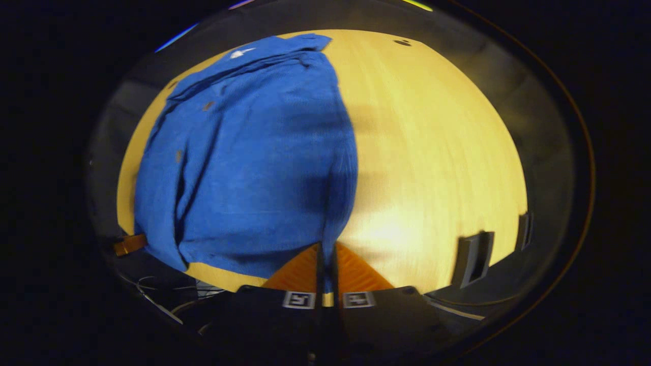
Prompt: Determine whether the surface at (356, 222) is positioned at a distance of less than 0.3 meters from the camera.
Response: Yep

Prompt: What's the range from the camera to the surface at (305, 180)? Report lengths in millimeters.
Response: About 149 millimeters

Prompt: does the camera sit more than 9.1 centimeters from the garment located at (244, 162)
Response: Yep

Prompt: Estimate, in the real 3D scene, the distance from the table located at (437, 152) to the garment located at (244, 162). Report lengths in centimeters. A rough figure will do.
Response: About 22 centimeters

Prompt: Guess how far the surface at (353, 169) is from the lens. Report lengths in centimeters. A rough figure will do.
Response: About 15 centimeters

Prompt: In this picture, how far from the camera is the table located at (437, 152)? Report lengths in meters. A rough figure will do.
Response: About 0.16 meters

